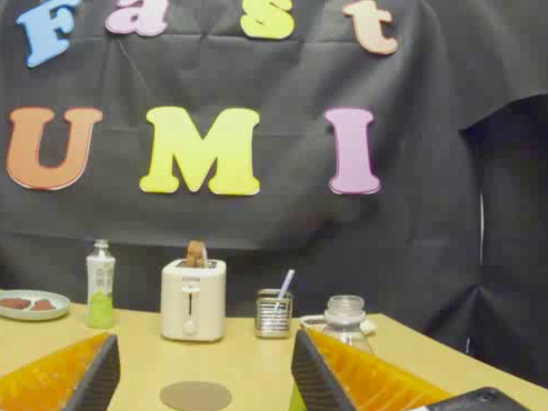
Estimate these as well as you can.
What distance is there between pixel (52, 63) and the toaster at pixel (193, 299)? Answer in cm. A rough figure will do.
about 102 centimetres
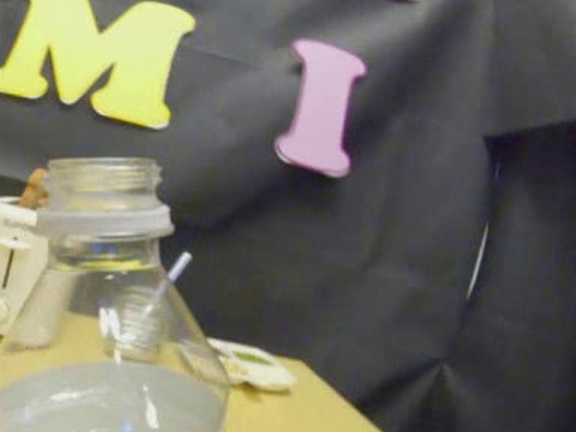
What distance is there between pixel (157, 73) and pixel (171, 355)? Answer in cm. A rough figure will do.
about 83 centimetres
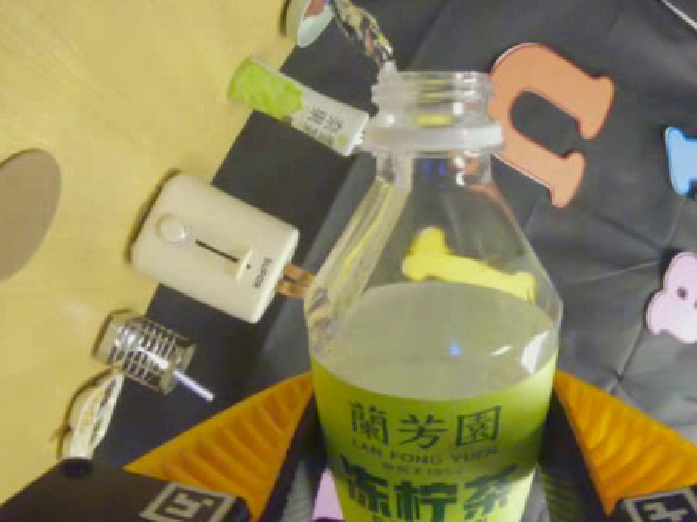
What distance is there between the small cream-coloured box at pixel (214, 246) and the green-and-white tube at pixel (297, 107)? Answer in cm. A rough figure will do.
about 20 centimetres
